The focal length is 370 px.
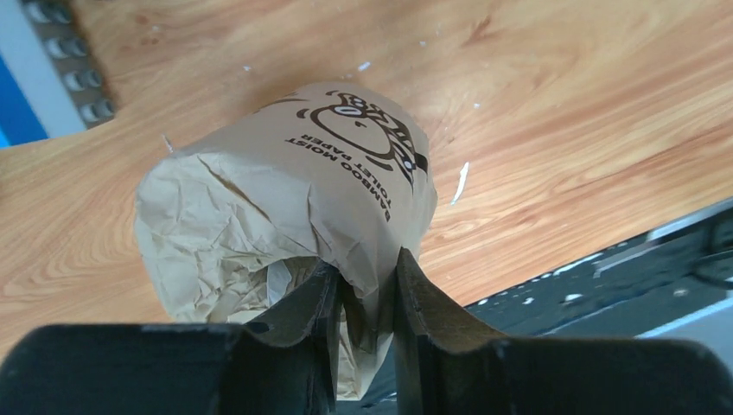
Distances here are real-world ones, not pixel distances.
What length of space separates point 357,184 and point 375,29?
0.151 meters

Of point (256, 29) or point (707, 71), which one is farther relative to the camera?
point (707, 71)

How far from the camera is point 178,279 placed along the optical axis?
0.437 feet

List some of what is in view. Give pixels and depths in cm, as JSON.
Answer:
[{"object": "roll", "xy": [346, 147], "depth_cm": 12.0}]

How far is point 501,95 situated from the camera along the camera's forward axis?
0.249 meters

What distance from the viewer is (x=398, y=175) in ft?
0.434

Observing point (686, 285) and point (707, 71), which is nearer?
point (707, 71)

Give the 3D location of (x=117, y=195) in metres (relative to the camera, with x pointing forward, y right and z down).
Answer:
(0.240, -0.166, -0.010)

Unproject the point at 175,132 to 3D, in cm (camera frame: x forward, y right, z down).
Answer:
(22.9, -12.2, -4.8)

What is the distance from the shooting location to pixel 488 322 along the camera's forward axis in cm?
33.3

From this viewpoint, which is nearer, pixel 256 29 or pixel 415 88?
pixel 256 29

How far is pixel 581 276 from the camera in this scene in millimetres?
326

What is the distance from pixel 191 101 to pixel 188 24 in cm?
4.2

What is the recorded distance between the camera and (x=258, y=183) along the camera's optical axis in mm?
103

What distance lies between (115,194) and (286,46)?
0.146m

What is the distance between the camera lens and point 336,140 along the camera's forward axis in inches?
4.75

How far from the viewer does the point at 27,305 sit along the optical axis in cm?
26.2

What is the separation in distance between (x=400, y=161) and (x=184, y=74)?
0.155 m
